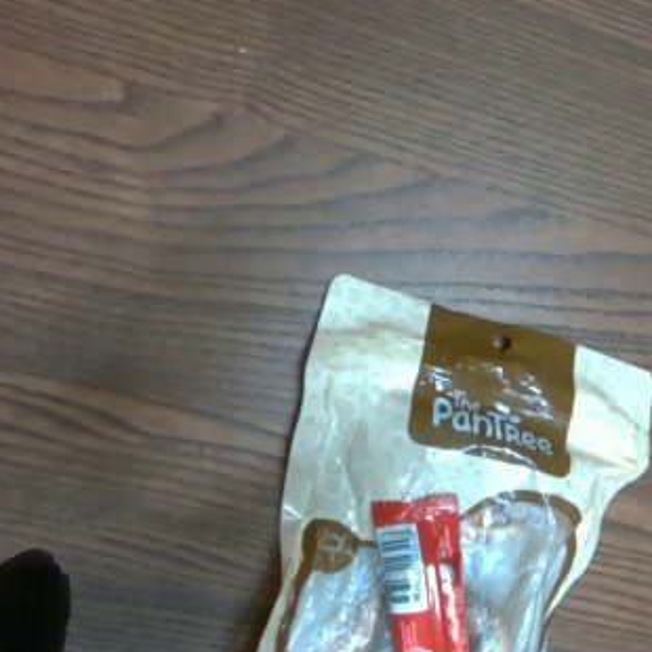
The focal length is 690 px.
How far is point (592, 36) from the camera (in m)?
0.32
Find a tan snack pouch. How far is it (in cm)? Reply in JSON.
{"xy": [463, 406], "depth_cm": 27.7}
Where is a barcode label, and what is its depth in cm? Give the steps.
Pixel: (398, 537)
Edge pixels: (396, 527), (410, 612)
Span in pixels = √((410 − 396)² + (612 − 527)²) = 86 px
Actual span ≈ 3.2 cm
Distance = focal length × actual span ÷ span in pixels = 690 × 3.2 ÷ 86 = 25.7 cm
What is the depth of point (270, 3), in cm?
28.9
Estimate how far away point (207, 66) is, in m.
0.28
